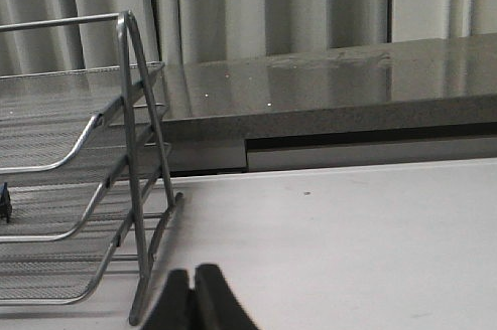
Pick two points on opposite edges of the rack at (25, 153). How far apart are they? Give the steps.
Physical size ≈ 27.9 cm
Opposite edges: (25, 23), (25, 304)
Size in pixels = 304 - 23 = 281 px
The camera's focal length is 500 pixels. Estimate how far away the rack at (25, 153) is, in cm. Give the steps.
Distance = focal length × physical size / size in pixels = 500 × 27.9 / 281 = 49.6 cm
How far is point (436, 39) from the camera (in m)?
1.182
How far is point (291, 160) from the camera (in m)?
0.761
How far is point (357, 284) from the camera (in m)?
0.469
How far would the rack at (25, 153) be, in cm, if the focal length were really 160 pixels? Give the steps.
Distance = focal length × physical size / size in pixels = 160 × 27.9 / 281 = 15.9 cm
